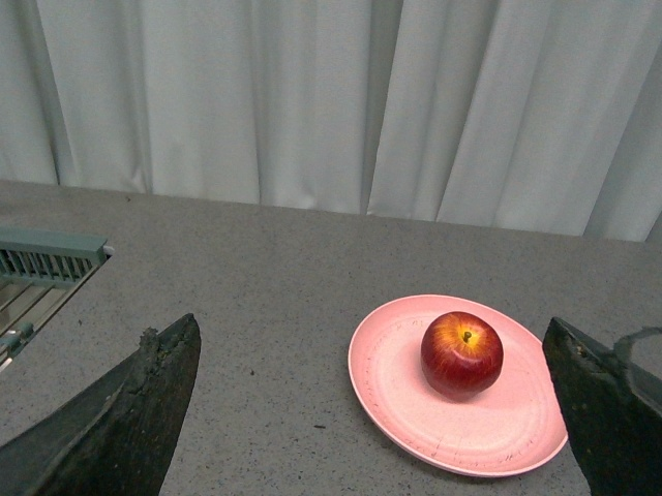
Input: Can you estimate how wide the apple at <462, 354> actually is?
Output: Just about 8.0 centimeters.
